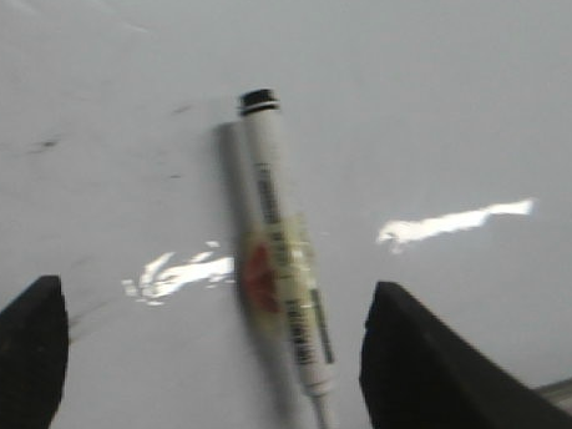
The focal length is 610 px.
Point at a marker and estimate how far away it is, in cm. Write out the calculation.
Pixel: (288, 241)
Endpoints: (275, 274), (311, 266)
Size in pixels = √((311 - 275)² + (274 - 266)²) = 37 px
True size ≈ 1.5 cm
Distance from the camera = focal length · true size / size in pixels = 610 · 1.5 / 37 = 24.7 cm
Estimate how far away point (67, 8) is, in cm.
23.7
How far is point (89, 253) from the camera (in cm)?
22.1
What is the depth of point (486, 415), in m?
0.073
